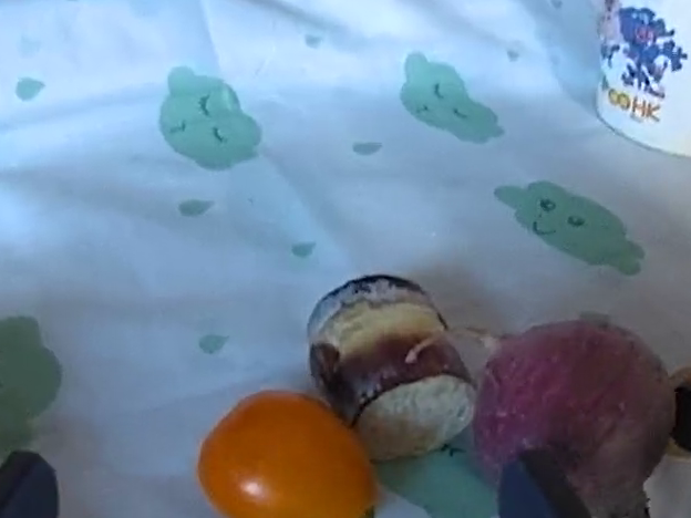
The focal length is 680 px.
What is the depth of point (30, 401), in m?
0.189
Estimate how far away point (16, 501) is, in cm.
9.4
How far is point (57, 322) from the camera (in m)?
0.216
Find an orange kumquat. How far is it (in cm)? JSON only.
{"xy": [286, 468], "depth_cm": 14.0}
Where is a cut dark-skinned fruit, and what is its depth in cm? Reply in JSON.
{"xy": [391, 366], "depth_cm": 15.7}
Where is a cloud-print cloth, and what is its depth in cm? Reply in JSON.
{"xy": [253, 145], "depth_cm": 30.2}
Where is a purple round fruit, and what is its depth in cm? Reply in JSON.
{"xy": [574, 416], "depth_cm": 13.0}
